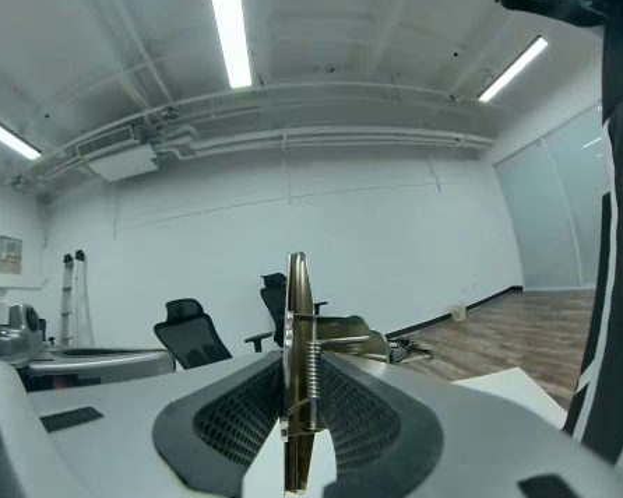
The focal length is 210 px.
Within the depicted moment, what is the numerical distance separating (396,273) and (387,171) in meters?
1.54

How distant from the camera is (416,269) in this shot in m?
2.86

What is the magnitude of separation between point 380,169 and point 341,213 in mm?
991

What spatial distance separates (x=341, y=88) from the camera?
2.55 metres

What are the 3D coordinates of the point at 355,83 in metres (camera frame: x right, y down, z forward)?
(0.504, -1.835, 1.971)

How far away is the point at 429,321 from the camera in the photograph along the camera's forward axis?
9.143 feet

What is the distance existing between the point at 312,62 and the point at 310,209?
2011mm

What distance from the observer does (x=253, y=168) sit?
2713 millimetres

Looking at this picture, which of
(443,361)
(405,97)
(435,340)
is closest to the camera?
(443,361)

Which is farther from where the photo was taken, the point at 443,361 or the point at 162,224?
the point at 162,224

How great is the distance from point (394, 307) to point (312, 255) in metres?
1.33

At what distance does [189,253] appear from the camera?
2422mm

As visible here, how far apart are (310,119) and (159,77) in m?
2.01

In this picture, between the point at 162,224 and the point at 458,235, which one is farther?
the point at 458,235

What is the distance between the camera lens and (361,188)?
2.92 metres

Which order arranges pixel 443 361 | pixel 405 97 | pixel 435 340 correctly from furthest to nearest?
pixel 405 97, pixel 435 340, pixel 443 361

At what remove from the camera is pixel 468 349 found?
5.941ft

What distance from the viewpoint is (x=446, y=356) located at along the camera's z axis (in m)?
1.82

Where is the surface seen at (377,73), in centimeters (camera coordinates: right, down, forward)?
(102.8, -264.5, 258.5)

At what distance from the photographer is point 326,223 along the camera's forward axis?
2.76 meters

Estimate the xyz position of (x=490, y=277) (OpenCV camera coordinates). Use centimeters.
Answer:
(313.3, 50.1, 306.2)

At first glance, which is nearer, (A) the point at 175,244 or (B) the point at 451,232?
(A) the point at 175,244

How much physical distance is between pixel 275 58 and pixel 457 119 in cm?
336.2
